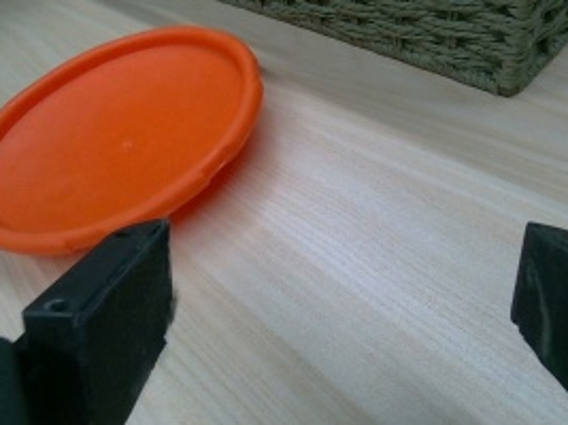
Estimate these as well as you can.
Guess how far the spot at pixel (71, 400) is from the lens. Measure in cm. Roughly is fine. 7 centimetres.
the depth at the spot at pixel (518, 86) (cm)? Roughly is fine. 19 centimetres.
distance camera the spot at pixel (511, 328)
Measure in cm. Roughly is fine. 14 centimetres.
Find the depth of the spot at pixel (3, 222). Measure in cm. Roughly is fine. 20 centimetres.
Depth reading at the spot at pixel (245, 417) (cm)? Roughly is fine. 14 centimetres.
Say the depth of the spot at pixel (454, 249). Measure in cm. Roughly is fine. 16 centimetres.
